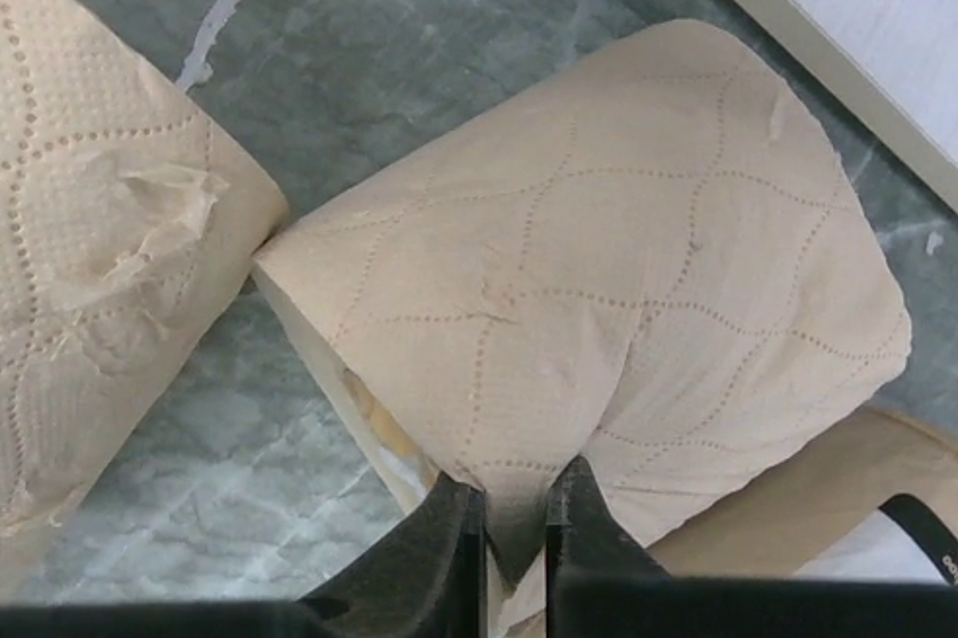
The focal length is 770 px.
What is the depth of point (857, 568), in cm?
20.0
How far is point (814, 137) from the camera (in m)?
0.168
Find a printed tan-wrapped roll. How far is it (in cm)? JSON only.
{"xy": [939, 519], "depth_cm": 20.5}
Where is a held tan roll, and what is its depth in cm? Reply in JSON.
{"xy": [588, 303], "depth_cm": 13.6}
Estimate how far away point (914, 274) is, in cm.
31.0
